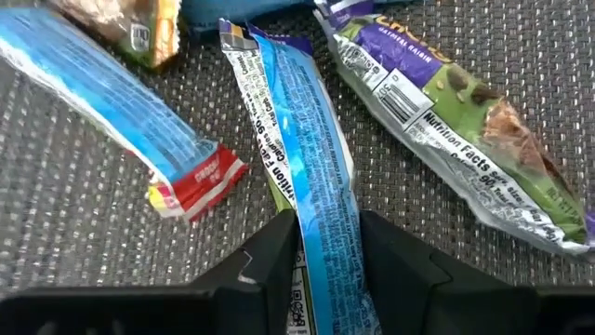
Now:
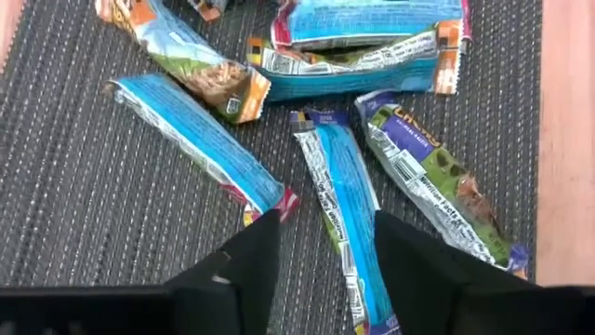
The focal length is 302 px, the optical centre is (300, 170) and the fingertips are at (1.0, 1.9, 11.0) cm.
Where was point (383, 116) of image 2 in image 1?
[358, 25]
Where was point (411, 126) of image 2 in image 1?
[403, 35]
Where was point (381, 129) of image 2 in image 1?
[355, 42]
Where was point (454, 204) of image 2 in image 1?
[482, 149]
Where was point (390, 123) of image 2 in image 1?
[370, 31]
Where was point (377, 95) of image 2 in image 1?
[353, 5]
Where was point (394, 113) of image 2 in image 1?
[376, 21]
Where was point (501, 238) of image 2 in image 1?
[571, 196]
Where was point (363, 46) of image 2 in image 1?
out of view
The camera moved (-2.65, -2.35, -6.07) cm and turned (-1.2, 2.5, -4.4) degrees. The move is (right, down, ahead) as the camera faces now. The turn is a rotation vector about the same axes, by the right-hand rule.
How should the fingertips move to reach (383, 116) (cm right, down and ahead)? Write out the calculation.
Same point in image 1: (358, 25)
Lens distortion: small
Corrected for the turn = (358, 25) rotated by (1.2, -2.5, 4.4) degrees = (356, 23)
Disparity in y = 23 − 116 = -93 px
Pixels from centre = 23 − 170 = -147 px
Depth = (focal length × move down − pixels from centre × move ahead) ÷ disparity = (302 × (-2.35) − (-147) × (-6.07)) ÷ (-93) = (-709.7 − 892.29) ÷ (-93) = -1601.99 ÷ (-93) = 17.2 cm
Right of the camera = (x − centre x) × depth ÷ focal length = (383 − 300) × 17.2 ÷ 302 = 4.7 cm
Down from the camera = (y − centre y) × depth ÷ focal length = (116 − 170) × 17.2 ÷ 302 = -3.1 cm
Offset = (right, down, depth) − fingertips = (4.7, -3.1, 17.2) − (1.0, 1.9, 11.0) = (3.7, -5.0, 6.2) cm
Between the fingers? no
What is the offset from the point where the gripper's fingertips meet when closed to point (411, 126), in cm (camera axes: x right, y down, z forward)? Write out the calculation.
Same point in image 1: (403, 35)
Lens distortion: small
Corrected for the turn = (403, 35) rotated by (1.2, -2.5, 4.4) degrees = (400, 37)
Disparity in y = 37 − 126 = -89 px
Pixels from centre = 37 − 170 = -133 px
Depth = (focal length × move down − pixels from centre × move ahead) ÷ disparity = (302 × (-2.35) − (-133) × (-6.07)) ÷ (-89) = (-709.7 − 807.31) ÷ (-89) = -1517.01 ÷ (-89) = 17.0 cm
Right of the camera = (x − centre x) × depth ÷ focal length = (411 − 300) × 17.0 ÷ 302 = 6.2 cm
Down from the camera = (y − centre y) × depth ÷ focal length = (126 − 170) × 17.0 ÷ 302 = -2.5 cm
Offset = (right, down, depth) − fingertips = (6.2, -2.5, 17.0) − (1.0, 1.9, 11.0) = (5.2, -4.4, 6.0) cm
Between the fingers? no
